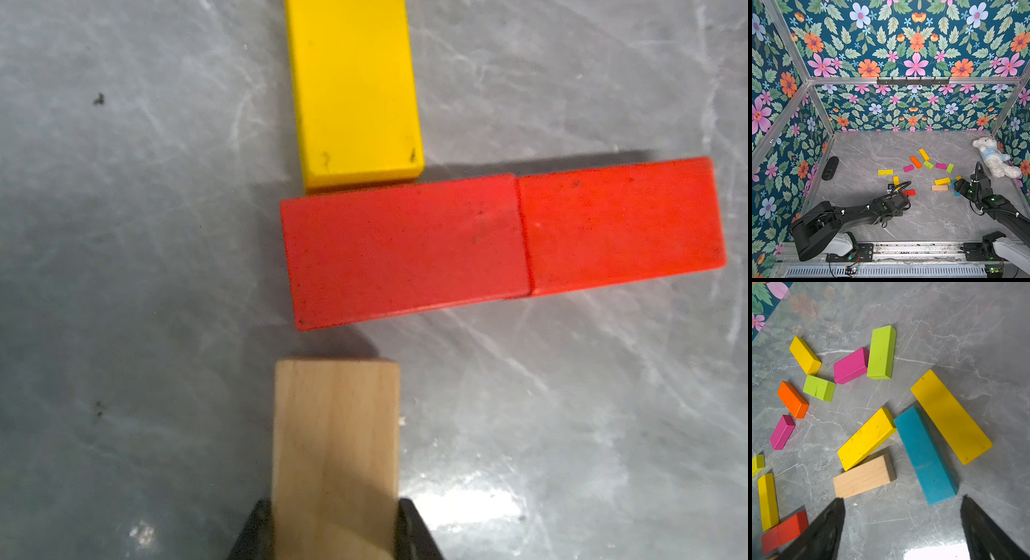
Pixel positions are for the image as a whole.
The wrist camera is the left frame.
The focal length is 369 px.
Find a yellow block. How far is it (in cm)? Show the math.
Position in the image: (352, 75)
Opposite edges: (292, 86), (413, 72)
Apparent size = sqrt((413 - 292)^2 + (86 - 72)^2) = 122 px
Real size: about 3.1 cm
Distance from the camera = focal length * real size / apparent size = 369 * 3.1 / 122 = 9.4 cm
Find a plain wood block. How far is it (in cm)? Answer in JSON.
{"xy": [334, 462], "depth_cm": 7.8}
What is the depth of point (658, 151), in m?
0.117
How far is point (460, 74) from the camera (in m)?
0.109
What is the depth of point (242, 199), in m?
0.099
